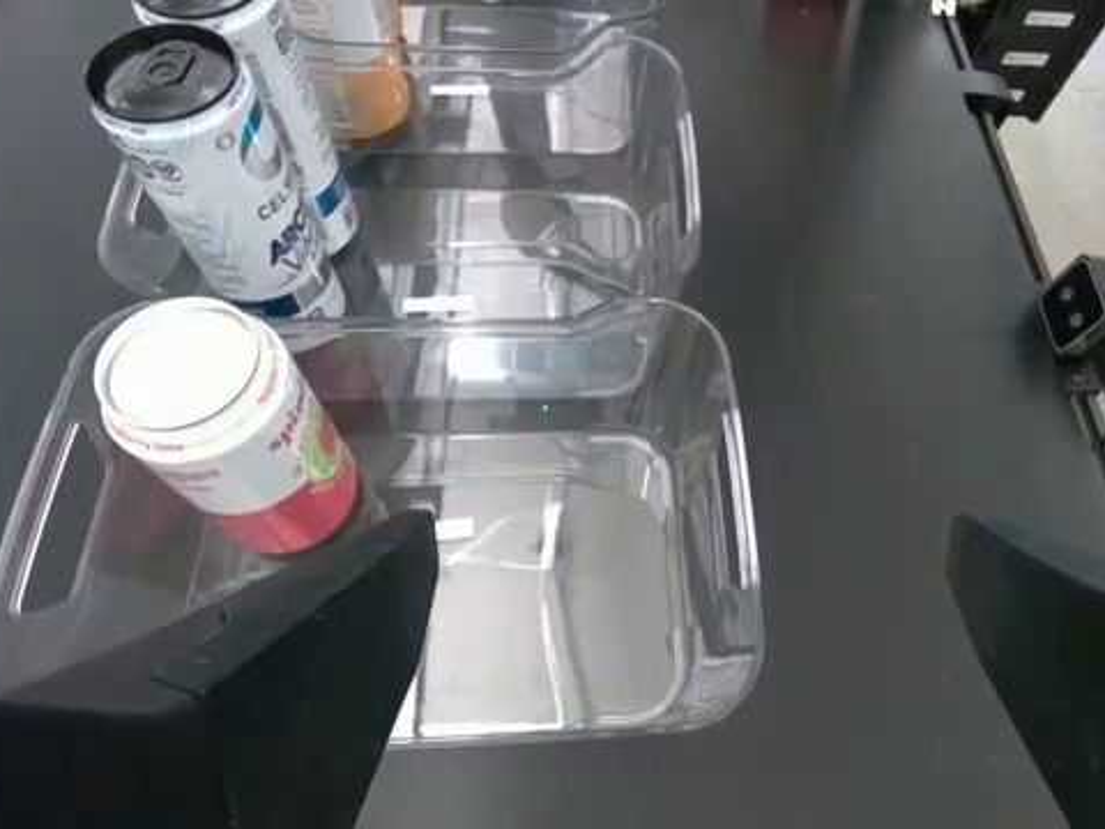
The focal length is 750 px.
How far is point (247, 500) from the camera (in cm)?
28.4
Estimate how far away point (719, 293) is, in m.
0.440
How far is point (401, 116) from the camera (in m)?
0.482
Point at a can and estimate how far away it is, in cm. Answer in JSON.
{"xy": [210, 411], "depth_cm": 24.9}
